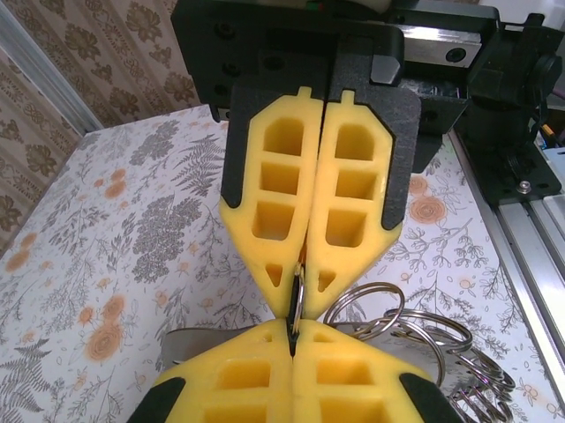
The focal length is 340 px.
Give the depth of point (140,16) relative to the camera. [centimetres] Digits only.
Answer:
62.6
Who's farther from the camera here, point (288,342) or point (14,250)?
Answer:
point (14,250)
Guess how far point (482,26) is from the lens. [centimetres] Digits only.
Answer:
10.4
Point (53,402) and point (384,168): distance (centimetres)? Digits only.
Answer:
44.1
